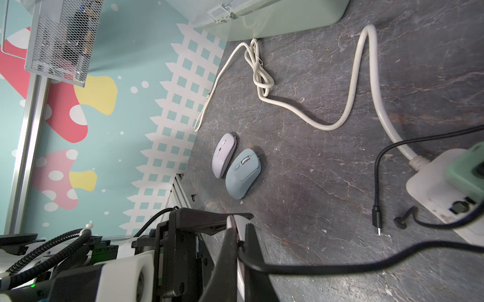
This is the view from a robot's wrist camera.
- the blue-grey mouse near [244, 170] width, estimated: 6 centimetres
- physical length of the blue-grey mouse near [244, 170]: 10 centimetres
- depth reading for the white wireless mouse near [225, 147]: 41 centimetres
